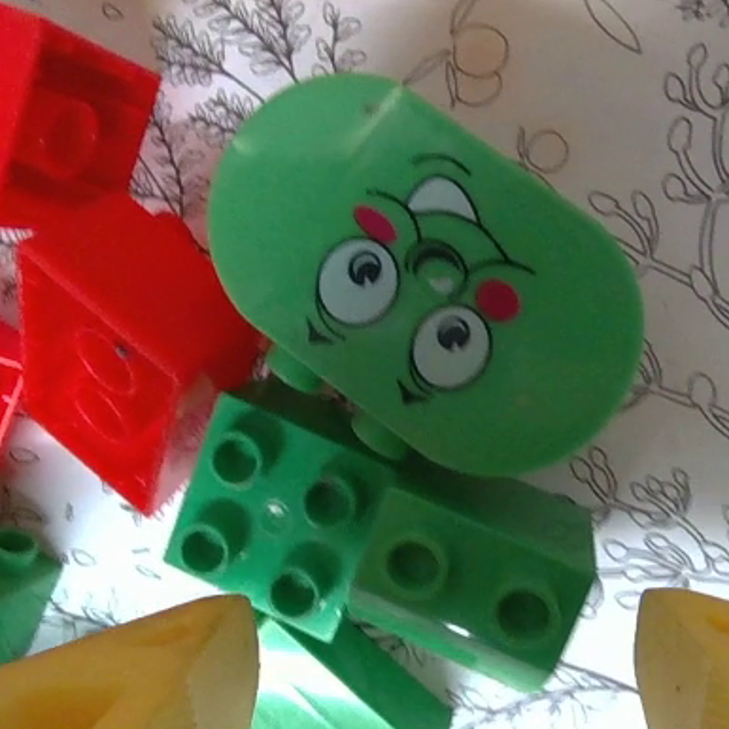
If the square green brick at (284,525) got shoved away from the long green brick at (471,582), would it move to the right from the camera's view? no
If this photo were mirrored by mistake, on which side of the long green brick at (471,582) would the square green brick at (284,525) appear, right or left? right
